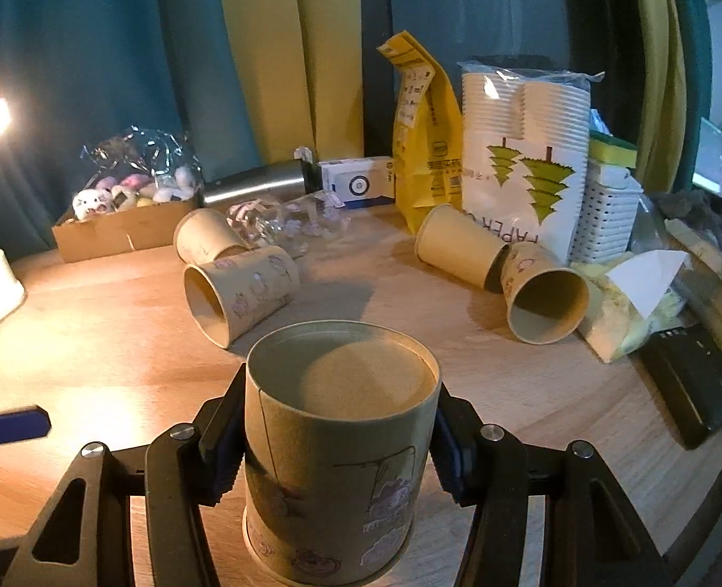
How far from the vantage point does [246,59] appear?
0.337m

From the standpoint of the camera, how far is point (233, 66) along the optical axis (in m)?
0.336

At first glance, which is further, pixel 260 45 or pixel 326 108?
pixel 326 108

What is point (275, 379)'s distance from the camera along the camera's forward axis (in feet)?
0.263

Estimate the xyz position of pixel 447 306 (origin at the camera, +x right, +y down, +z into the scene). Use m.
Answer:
(0.081, 0.012, 0.296)

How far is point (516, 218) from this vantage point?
0.969 feet

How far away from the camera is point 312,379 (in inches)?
3.27

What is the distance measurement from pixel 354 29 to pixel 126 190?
0.407m

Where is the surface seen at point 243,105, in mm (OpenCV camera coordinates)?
(-164, -268, 385)

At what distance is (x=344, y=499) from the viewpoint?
0.228 feet

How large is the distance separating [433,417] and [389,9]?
0.657m

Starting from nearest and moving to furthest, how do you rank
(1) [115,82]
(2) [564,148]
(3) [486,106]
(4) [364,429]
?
(4) [364,429], (2) [564,148], (3) [486,106], (1) [115,82]

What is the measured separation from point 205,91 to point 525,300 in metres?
0.479

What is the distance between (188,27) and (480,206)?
452 millimetres

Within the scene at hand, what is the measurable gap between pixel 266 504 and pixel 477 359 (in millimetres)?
200

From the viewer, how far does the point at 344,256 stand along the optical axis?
0.376 m

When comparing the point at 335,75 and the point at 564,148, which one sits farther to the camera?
the point at 335,75

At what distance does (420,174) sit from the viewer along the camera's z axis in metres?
0.377

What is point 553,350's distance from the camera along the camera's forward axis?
0.241 m

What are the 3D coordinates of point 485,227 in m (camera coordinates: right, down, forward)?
(0.136, -0.070, 0.329)

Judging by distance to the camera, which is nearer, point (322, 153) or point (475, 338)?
point (475, 338)

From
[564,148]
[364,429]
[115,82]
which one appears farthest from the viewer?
[115,82]

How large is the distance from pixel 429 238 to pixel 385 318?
3.76 inches
